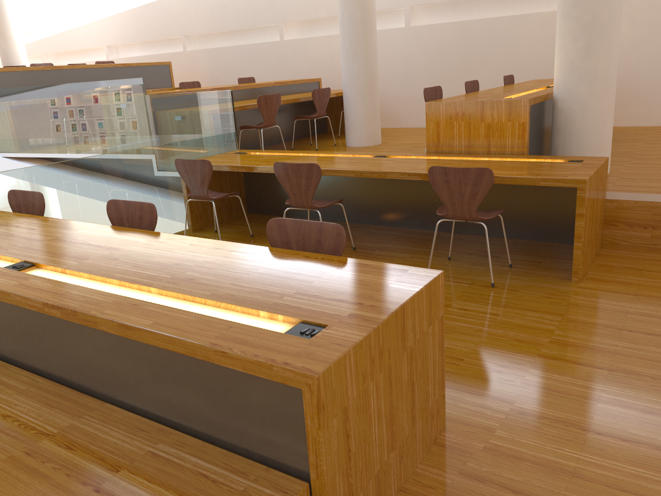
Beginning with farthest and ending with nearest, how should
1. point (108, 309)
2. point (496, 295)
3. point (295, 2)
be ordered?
point (295, 2), point (496, 295), point (108, 309)

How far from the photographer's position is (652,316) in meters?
2.82

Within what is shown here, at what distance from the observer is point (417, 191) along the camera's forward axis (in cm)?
449

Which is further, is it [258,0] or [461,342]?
[258,0]

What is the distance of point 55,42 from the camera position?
12215mm

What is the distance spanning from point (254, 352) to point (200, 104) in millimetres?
4477

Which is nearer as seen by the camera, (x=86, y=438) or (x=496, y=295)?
(x=86, y=438)

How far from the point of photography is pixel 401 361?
1.69m

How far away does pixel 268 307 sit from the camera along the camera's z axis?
171 cm

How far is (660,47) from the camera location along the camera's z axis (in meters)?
6.45

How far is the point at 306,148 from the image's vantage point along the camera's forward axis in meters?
6.95

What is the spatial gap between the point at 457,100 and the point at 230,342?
10.8 ft

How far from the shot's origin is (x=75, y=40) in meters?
11.8

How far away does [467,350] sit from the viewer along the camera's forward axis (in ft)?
8.59

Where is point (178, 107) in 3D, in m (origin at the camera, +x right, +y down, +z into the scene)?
(-1.49, -1.38, 5.61)

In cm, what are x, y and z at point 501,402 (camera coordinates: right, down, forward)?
(66, 59, 221)

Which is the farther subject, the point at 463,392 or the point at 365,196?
the point at 365,196

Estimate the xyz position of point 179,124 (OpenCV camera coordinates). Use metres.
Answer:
(-1.49, -1.22, 5.67)

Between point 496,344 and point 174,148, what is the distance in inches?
129

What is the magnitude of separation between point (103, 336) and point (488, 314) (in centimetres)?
194

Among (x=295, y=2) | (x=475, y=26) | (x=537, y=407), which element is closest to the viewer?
(x=537, y=407)

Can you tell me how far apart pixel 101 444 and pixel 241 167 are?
120 inches

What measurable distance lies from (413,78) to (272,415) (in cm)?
737
